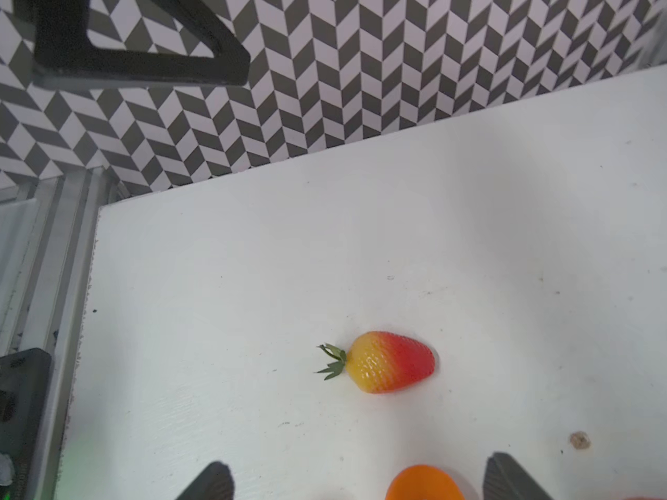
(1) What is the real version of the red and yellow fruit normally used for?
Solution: Eating, often in desserts or jam.
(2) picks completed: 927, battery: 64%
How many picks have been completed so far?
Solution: So far, 927 picks have been completed.
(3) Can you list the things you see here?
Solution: I can see a strawberry, part of a round orange object, a white surface, a patterned backdrop, metal rails and some dark gripper parts.
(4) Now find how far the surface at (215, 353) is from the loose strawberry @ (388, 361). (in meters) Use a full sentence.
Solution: The direct distance between the loose strawberry @ (388, 361) and the surface at (215, 353) works out to 0.127 m.
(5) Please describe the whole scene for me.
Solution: A red and yellow strawberry with a green leafy top lies on a white, slightly marked surface. Part of a round orange object shows at the bottom edge, near two blurry dark gripper tips. Behind the surface is a backdrop with a grey and white geometric pattern, and metal rails run along the left side.
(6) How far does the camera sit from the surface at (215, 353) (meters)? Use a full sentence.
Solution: The distance between the lens and the surface at (215, 353) is 0.254 m.
